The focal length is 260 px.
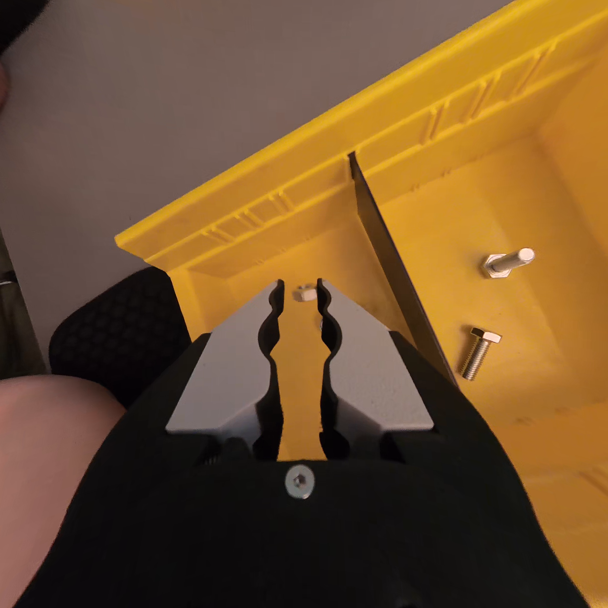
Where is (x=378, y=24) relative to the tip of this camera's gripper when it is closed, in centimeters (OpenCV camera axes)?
(6.3, -21.6, 5.5)

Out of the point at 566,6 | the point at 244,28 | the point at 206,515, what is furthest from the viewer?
the point at 244,28

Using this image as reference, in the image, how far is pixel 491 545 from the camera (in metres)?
0.042

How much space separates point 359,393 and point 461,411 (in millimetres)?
26

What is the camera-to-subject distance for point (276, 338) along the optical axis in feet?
0.365

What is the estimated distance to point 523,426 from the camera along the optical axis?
0.557 ft

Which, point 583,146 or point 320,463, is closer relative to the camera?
point 320,463

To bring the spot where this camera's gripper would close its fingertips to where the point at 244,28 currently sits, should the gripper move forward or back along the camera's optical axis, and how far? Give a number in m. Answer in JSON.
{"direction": "forward", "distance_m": 0.084}

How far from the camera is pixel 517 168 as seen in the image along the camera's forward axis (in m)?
0.182

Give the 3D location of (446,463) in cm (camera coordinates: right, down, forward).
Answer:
(3.2, 3.5, 5.6)

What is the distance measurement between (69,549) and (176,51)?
0.373 m

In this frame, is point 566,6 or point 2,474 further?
point 2,474

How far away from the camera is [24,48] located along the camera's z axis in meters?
0.308

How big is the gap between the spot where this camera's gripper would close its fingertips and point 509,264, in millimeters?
130

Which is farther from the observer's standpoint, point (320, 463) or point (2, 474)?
point (2, 474)

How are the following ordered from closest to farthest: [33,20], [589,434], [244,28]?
[589,434], [244,28], [33,20]

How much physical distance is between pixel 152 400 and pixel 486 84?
19.1 cm

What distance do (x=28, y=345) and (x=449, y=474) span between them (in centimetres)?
49.6

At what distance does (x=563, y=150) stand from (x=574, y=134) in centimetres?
1.1

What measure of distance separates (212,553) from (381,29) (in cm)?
32.2

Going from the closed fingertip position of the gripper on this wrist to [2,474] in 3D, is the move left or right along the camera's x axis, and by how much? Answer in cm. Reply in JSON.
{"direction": "left", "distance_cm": 19.4}

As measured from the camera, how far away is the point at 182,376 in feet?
0.255

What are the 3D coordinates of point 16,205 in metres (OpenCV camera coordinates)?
(-0.343, -0.118, 0.305)

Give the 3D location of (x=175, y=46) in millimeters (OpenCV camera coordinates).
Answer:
(-129, -258, 256)

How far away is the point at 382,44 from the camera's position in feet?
0.681

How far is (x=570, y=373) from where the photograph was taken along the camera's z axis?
6.74 inches

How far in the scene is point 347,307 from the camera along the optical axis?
0.109 m
